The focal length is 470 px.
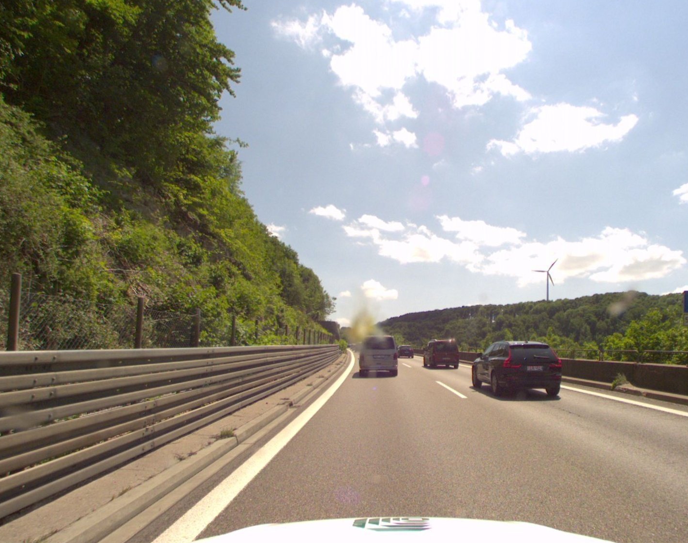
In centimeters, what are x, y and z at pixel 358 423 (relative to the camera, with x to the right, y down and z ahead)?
(31, 294, 888)

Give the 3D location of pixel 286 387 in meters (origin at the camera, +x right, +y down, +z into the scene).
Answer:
(-1.82, 3.69, 14.95)

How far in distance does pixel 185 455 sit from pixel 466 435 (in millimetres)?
4263

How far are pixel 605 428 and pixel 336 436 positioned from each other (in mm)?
4815

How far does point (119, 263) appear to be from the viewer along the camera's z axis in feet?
44.8

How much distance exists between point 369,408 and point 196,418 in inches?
174

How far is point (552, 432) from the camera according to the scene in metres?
7.43

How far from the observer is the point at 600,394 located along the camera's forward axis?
12.6 metres

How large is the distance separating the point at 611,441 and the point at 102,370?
22.8 ft

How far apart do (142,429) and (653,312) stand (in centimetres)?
2507

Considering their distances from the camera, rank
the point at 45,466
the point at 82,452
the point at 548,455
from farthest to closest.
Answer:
the point at 548,455 → the point at 82,452 → the point at 45,466

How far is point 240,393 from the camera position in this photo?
9982 mm

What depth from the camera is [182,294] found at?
12.5m

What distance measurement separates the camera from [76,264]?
9595mm

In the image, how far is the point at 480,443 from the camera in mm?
6618

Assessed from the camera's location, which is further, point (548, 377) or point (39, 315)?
point (548, 377)

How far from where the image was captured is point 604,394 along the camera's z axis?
12541 millimetres

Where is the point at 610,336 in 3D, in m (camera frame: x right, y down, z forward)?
(15.51, 3.66, 25.69)

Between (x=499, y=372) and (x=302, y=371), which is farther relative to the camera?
(x=302, y=371)

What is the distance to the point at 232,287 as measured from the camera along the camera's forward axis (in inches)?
847

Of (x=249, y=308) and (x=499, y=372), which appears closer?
(x=499, y=372)

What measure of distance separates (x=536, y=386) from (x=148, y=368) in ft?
31.9

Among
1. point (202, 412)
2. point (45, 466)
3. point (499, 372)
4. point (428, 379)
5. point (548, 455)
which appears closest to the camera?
point (45, 466)
